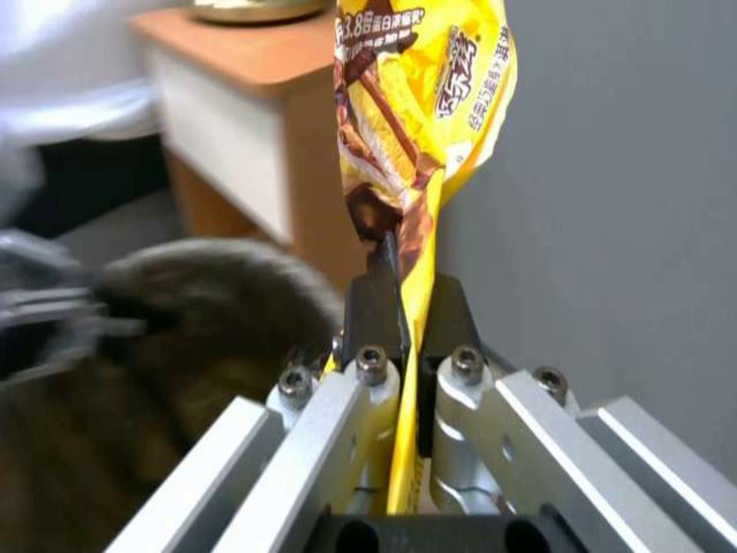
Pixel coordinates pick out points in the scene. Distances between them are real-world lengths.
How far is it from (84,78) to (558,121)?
27.84 inches

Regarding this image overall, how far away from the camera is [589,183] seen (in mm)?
490

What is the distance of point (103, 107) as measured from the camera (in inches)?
23.86

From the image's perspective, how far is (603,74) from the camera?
0.438 metres

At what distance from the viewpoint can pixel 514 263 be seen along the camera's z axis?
61.3 centimetres

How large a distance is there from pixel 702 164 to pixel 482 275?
324 mm

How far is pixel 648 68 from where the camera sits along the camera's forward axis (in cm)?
40.7

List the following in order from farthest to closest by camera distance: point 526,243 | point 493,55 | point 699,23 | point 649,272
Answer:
point 526,243 > point 649,272 > point 699,23 > point 493,55

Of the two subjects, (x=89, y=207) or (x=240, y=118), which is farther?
(x=89, y=207)

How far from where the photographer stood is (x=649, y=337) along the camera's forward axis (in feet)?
1.641

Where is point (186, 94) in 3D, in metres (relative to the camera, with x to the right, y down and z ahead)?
(-0.242, -0.182, 0.491)

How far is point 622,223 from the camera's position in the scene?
477 millimetres

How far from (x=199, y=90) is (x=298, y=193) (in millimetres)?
163

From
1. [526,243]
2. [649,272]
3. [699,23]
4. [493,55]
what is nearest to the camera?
[493,55]

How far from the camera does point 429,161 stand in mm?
133

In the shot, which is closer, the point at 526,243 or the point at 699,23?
the point at 699,23

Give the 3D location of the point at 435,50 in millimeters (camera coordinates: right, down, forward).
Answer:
(23, -60, 131)

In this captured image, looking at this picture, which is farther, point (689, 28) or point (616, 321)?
point (616, 321)

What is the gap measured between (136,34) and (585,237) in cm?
72.5

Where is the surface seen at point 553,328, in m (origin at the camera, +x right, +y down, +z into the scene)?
(0.297, 0.061, 0.602)

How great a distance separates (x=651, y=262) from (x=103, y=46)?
82.7cm

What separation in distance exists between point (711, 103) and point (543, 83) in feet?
0.568

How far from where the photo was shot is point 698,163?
0.403m
